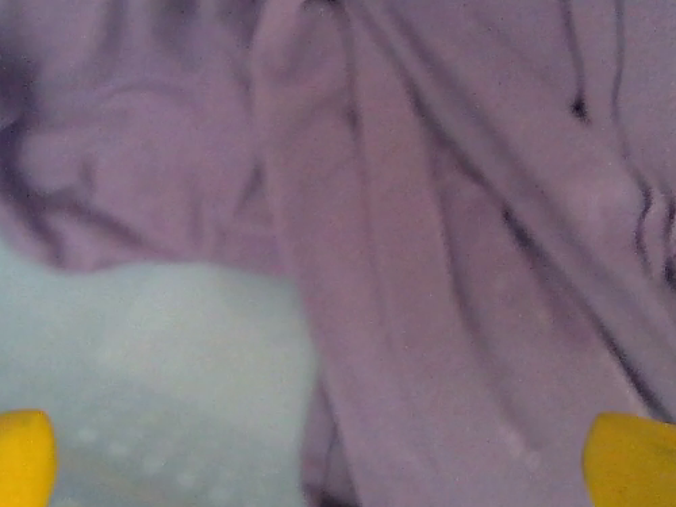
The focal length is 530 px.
Estimate the distance between the camera and the lavender folds located at (x=449, y=189). Measure in mm.
Answer:
126 mm
What distance separates the point at (x=554, y=0) from the camera, in mm?
Answer:
117 mm
How much more distant than the point at (x=70, y=60) is the point at (x=292, y=426), in mm?
Answer:
38 mm
Which is closest to the camera between the point at (x=457, y=459) and the point at (x=646, y=58)?
Answer:
The point at (x=646, y=58)
how far away is the point at (x=135, y=252) from the camera in this shot
Measure in mm.
Answer:
166 mm
Please report the distance between the lens and the point at (x=25, y=152). Measure in mm.
Answer:
157 mm
The point at (x=457, y=459) is how far from the lavender folds located at (x=449, y=189), in mm?
Answer:
70 mm
